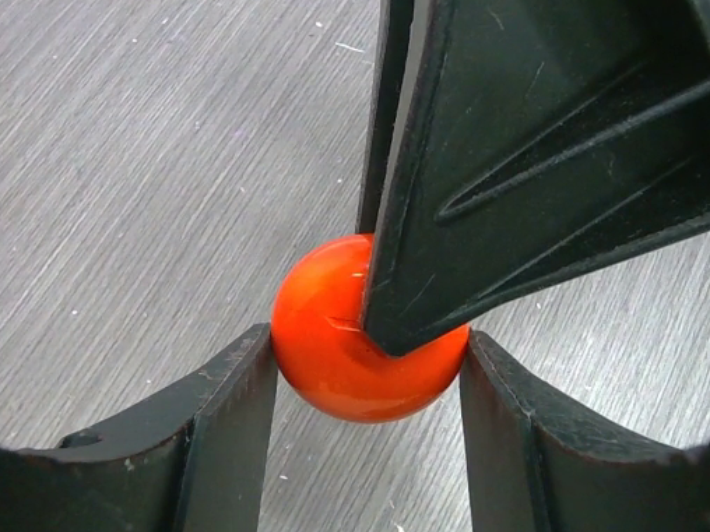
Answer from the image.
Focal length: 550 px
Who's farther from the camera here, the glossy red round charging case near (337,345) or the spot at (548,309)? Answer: The spot at (548,309)
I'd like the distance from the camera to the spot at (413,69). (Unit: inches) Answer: 3.5 in
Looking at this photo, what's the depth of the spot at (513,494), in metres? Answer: 0.088 m
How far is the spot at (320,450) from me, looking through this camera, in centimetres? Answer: 24.6 cm
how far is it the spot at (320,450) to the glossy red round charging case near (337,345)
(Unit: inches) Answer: 5.3 in
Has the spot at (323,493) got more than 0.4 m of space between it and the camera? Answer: Nope
